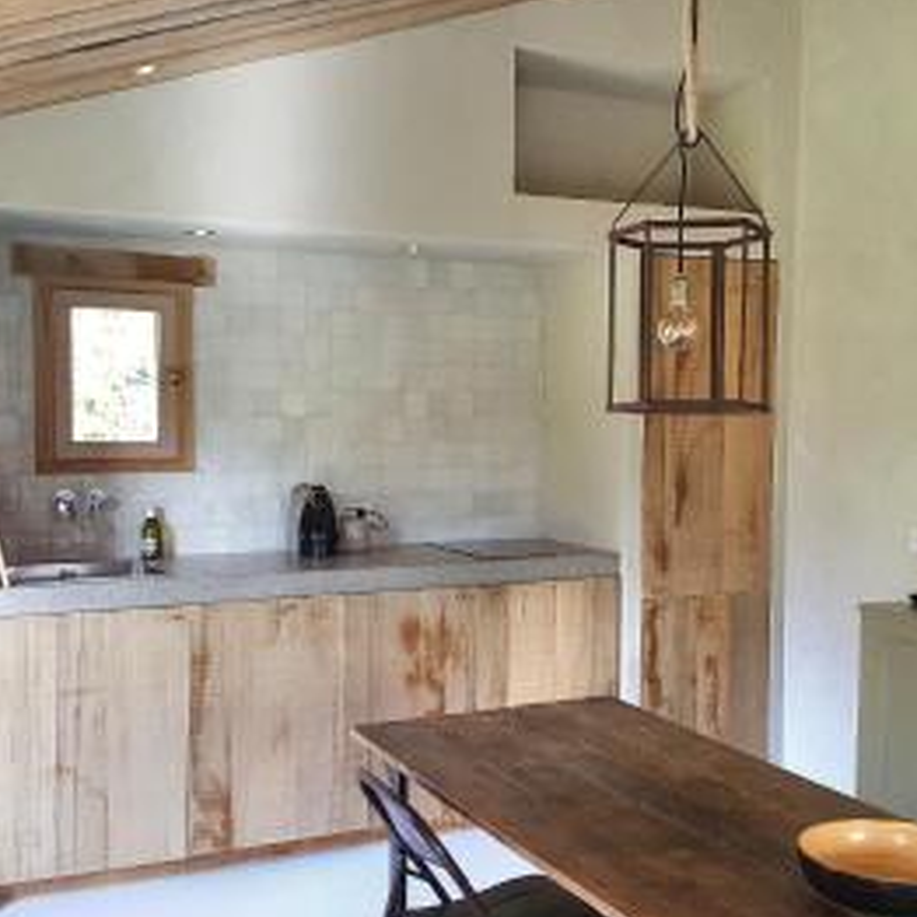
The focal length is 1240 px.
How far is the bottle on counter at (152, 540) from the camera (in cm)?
436.3
